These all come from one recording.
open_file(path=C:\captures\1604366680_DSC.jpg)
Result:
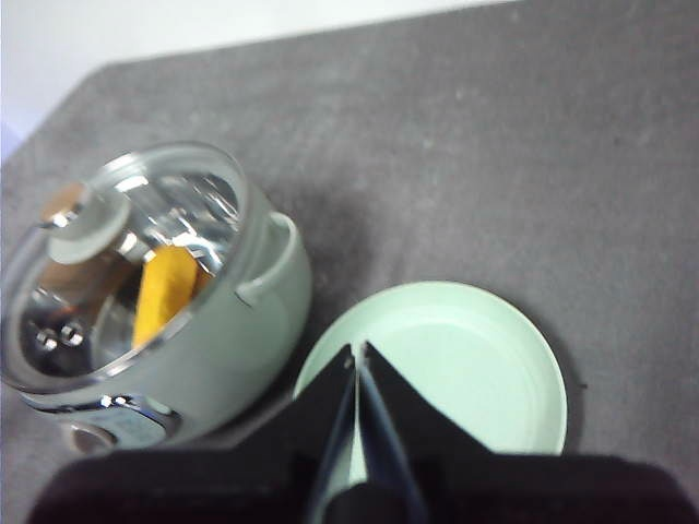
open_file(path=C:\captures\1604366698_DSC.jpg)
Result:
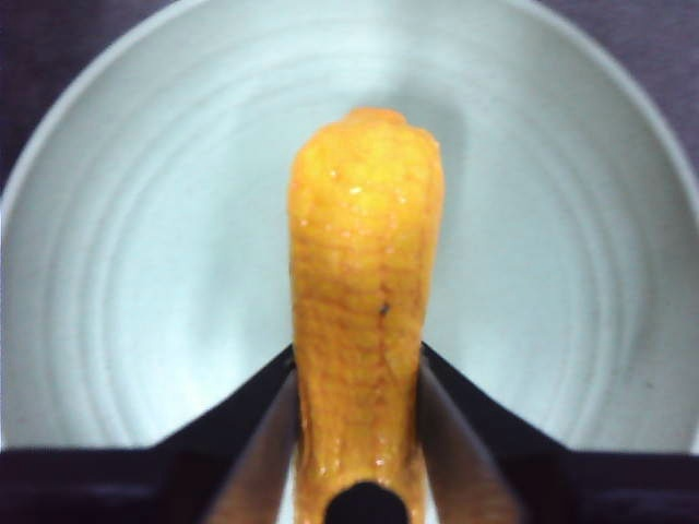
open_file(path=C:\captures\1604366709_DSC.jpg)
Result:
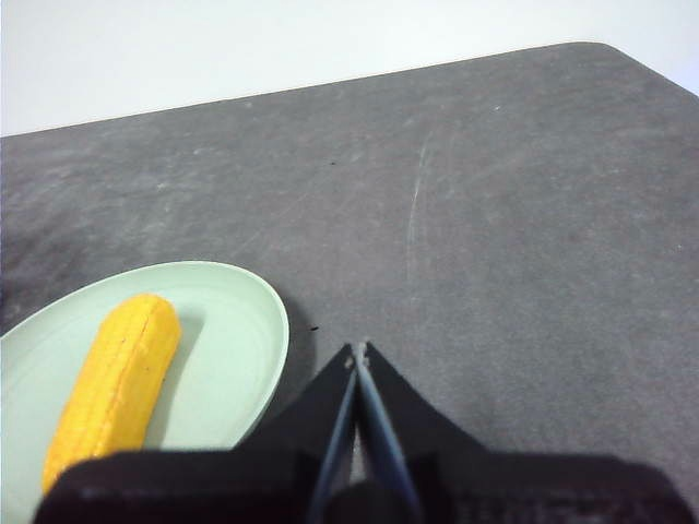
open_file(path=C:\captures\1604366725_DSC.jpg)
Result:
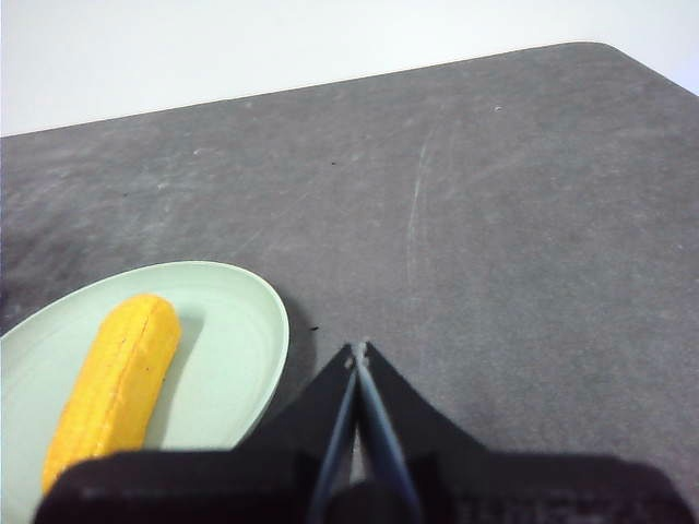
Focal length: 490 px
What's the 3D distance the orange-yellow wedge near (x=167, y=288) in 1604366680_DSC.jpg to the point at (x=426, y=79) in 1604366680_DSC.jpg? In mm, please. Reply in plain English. I get 402 mm.
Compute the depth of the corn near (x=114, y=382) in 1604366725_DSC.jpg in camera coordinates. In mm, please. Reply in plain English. I'd estimate 248 mm.
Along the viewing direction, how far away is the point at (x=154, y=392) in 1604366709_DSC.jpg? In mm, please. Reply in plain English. Depth: 272 mm.
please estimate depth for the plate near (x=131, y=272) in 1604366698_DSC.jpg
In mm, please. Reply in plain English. Maybe 151 mm.
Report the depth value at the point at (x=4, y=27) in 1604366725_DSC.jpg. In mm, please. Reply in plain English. About 677 mm from the camera.
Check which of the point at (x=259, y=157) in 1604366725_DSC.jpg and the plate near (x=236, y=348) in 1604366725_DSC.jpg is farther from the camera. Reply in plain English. I'd go with the point at (x=259, y=157) in 1604366725_DSC.jpg.
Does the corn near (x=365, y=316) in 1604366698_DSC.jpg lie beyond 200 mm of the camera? No
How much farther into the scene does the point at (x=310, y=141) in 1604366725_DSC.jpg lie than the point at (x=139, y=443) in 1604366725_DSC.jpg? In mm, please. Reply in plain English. Approximately 320 mm.
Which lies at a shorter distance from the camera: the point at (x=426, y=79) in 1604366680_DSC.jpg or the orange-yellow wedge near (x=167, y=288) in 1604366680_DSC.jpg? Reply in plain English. the orange-yellow wedge near (x=167, y=288) in 1604366680_DSC.jpg
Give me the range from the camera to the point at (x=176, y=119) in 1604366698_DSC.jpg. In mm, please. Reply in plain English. About 143 mm.
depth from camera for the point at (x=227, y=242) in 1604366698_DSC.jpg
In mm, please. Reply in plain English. Maybe 152 mm.
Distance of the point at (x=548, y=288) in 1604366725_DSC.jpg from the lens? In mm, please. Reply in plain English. I'd estimate 309 mm.
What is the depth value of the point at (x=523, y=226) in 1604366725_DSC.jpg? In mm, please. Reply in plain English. It's 367 mm away.
